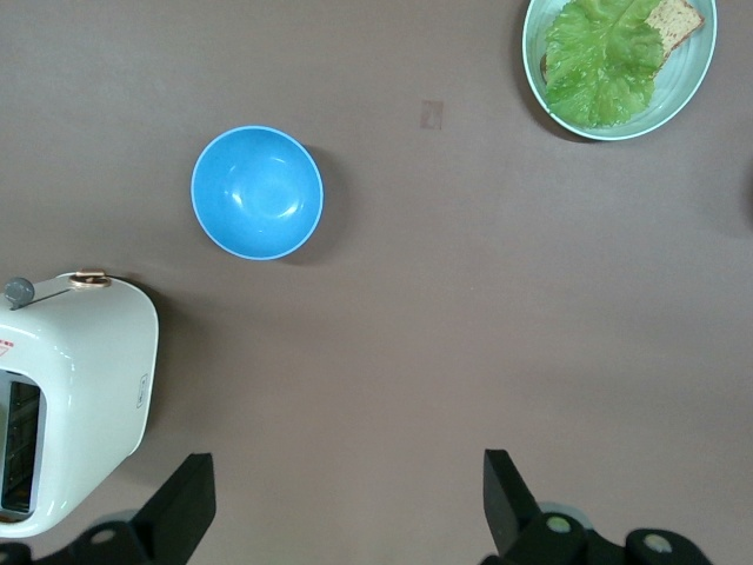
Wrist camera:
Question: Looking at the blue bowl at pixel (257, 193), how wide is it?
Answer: Just about 13.5 cm.

